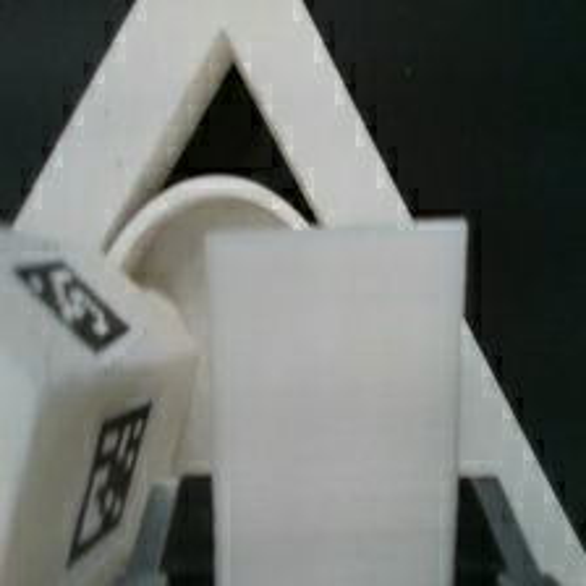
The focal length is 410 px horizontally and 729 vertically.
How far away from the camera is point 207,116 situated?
0.152m

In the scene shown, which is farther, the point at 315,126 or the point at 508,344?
the point at 508,344

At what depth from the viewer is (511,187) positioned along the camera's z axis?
16.0cm

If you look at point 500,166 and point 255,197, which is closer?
point 255,197

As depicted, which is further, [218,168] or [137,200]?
[218,168]

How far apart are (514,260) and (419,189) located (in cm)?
4.1

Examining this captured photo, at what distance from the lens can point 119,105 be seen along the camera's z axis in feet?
0.401

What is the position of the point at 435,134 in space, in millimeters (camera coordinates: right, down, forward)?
(53, -33, 158)

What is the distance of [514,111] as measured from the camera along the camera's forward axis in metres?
0.159

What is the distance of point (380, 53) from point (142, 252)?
95 millimetres

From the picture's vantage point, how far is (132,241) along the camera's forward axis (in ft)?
0.411

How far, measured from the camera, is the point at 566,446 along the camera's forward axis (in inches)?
6.56

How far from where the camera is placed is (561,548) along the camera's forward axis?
0.449 feet

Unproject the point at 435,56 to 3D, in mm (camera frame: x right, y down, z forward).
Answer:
(52, -49, 156)

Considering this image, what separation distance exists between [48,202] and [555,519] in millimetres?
169

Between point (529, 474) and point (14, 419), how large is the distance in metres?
0.141

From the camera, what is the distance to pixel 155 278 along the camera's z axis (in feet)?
0.477

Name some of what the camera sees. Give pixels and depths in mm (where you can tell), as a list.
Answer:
- dark bench [524,105]: 159 mm
- plain white stool leg [336,367]
- round seat [197,215]: 136 mm
